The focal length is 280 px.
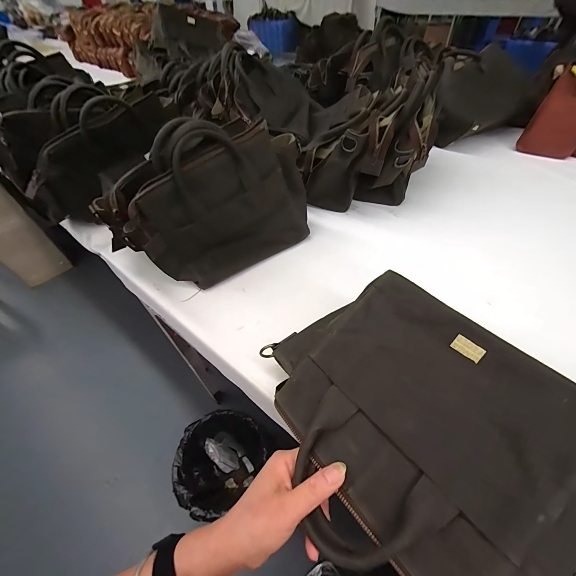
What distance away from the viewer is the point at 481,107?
0.661 meters

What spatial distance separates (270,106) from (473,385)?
2.298 ft

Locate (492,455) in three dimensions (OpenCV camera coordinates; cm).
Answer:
(17.4, 14.2, 23.7)

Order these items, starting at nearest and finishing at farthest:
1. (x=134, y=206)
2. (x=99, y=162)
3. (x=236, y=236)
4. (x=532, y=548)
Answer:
(x=532, y=548) < (x=134, y=206) < (x=236, y=236) < (x=99, y=162)

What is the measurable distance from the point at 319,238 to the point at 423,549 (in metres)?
0.454

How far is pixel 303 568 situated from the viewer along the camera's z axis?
788 mm

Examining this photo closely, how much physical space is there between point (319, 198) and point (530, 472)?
20.24 inches

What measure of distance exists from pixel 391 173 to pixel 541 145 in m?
0.469

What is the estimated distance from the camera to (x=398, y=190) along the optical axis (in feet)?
1.961

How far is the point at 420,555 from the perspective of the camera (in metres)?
0.223

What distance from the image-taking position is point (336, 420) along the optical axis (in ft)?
0.916

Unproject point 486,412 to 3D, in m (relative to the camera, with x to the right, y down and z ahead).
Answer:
(0.180, 0.113, 0.254)

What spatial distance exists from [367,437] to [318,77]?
2.783 feet

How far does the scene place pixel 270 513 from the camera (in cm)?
23.8

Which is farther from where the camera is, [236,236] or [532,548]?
[236,236]

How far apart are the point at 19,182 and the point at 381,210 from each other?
2.325 ft

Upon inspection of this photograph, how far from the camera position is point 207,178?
1.410 feet

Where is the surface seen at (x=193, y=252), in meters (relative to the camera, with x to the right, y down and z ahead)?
(-0.155, -0.058, 0.464)

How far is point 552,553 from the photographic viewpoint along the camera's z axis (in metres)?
0.206

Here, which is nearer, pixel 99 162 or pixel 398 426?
pixel 398 426

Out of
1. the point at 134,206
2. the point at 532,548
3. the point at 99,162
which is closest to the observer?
the point at 532,548

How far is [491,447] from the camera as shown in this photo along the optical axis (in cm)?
24.0

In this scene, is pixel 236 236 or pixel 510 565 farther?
pixel 236 236
